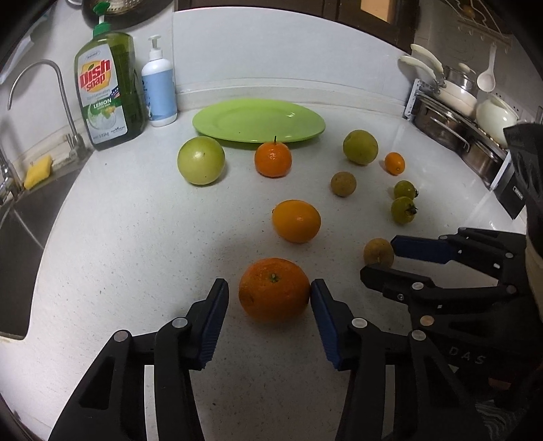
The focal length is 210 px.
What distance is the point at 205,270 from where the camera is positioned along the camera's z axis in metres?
0.147

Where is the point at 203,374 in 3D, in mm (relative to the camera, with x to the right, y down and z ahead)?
(-40, 87, 100)

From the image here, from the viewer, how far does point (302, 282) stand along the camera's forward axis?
11.3 centimetres

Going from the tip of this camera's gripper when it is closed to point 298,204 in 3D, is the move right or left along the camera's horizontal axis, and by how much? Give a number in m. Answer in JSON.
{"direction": "right", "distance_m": 0.022}

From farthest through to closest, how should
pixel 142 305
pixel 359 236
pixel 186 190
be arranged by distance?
pixel 186 190, pixel 359 236, pixel 142 305

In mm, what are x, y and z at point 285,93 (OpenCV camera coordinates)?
(39, -328, 420)

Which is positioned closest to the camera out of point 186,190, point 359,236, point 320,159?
point 359,236

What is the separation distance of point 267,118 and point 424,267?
1.096 feet

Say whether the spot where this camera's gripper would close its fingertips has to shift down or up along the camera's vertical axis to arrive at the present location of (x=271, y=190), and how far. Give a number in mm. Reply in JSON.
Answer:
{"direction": "up", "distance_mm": 75}

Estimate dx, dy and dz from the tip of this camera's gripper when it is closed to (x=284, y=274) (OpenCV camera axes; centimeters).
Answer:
(0.8, -1.1, -2.0)

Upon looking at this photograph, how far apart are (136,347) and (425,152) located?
0.563 m

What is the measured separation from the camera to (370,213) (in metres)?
0.199

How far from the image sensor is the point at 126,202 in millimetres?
188

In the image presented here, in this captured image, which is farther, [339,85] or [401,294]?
[339,85]

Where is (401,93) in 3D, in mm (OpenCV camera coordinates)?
(452, -467, 491)

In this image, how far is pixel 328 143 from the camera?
0.297 m

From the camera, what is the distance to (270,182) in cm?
21.7

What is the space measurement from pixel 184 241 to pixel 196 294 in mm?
49

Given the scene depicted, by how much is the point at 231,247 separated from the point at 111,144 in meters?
0.326

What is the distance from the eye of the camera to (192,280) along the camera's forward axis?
14.0 centimetres

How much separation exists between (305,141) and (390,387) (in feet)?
1.028

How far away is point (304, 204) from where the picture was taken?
157 mm

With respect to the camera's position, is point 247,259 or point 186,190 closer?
point 247,259

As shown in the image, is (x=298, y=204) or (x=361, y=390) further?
(x=298, y=204)

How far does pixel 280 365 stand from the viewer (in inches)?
4.22

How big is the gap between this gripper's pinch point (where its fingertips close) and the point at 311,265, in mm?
42

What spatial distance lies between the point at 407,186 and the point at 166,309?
0.268m
